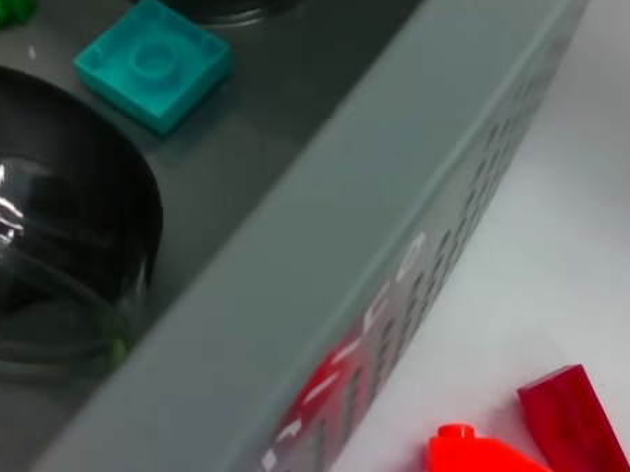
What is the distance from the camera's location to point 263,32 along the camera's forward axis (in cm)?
26.5

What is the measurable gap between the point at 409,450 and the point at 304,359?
0.527ft

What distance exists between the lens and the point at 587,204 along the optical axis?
0.791 feet

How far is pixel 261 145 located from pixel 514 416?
104 millimetres

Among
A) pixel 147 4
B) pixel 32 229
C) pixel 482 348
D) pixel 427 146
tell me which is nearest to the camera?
pixel 427 146

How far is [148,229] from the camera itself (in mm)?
185

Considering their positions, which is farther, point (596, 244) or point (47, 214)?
point (596, 244)

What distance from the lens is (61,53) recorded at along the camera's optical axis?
26.1cm

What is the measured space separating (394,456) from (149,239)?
8.1 centimetres

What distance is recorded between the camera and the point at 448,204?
131 mm

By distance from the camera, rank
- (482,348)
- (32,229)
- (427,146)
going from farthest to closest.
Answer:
(482,348), (32,229), (427,146)

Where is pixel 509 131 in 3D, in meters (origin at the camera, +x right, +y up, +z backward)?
(0.037, 0.020, -0.160)

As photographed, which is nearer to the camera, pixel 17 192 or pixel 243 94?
pixel 17 192

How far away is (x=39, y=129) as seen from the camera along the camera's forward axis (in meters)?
0.165

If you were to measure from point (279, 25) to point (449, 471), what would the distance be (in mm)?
147

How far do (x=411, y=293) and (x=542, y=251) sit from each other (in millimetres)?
102

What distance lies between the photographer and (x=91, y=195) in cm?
16.8

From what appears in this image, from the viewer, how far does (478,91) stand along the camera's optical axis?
6.6 cm

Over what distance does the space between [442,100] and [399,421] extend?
157mm

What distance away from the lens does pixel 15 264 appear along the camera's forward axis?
15.5 centimetres

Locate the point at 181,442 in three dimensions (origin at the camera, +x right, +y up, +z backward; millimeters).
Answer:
(-8, -13, -53)

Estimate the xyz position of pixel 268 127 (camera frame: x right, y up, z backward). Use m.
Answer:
(-0.014, 0.032, -0.249)
